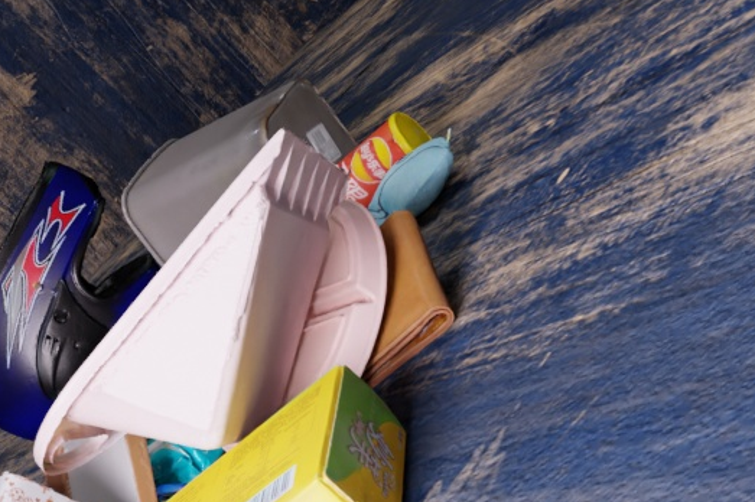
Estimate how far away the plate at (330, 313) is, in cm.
104.9
